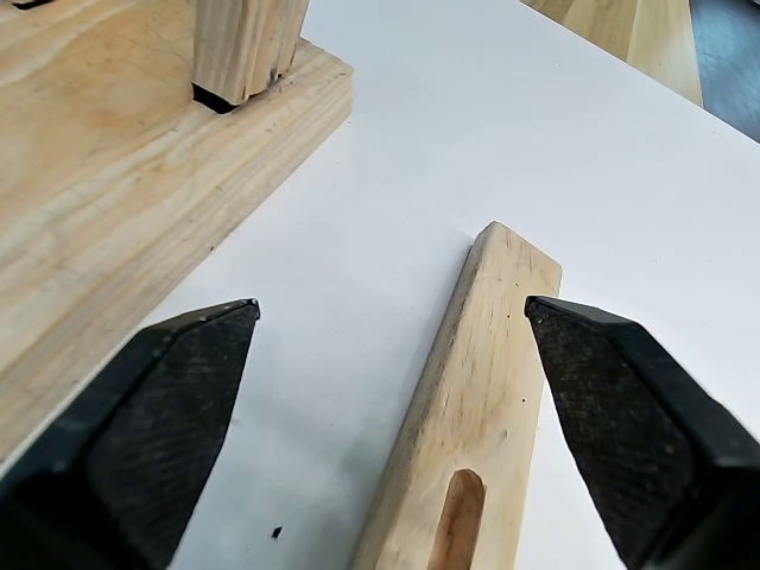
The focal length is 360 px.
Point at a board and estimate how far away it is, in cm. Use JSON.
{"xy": [470, 418], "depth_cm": 11.3}
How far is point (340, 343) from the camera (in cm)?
13.6
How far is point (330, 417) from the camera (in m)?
0.122
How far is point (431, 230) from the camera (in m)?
0.179
